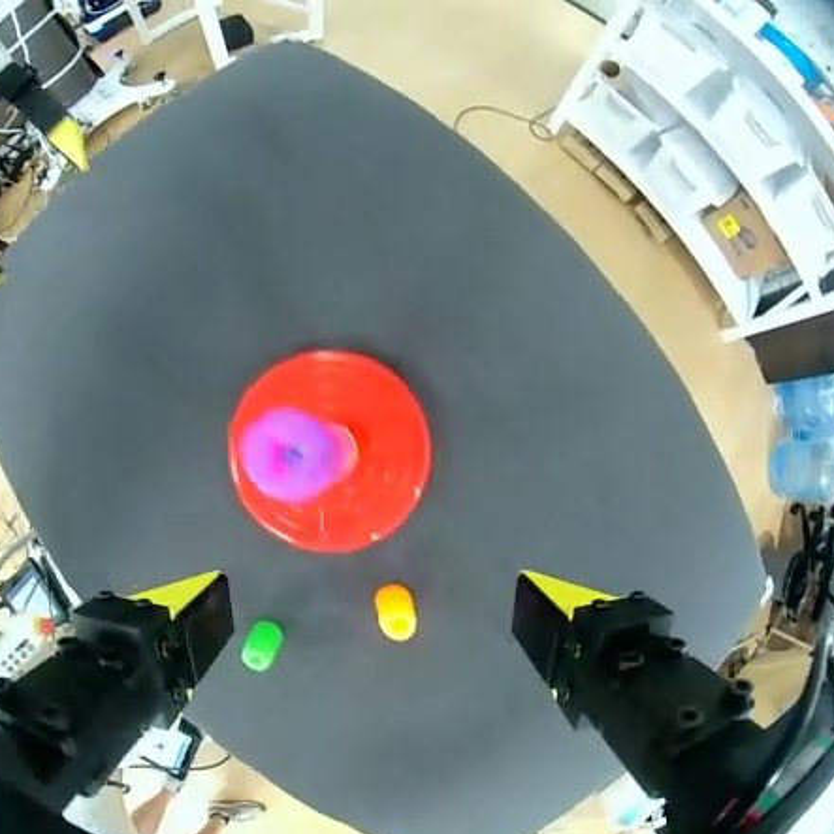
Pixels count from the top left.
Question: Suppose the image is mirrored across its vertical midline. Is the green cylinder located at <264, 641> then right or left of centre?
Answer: right

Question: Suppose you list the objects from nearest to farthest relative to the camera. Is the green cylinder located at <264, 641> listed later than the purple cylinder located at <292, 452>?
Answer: yes

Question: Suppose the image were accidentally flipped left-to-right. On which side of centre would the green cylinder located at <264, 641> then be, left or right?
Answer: right

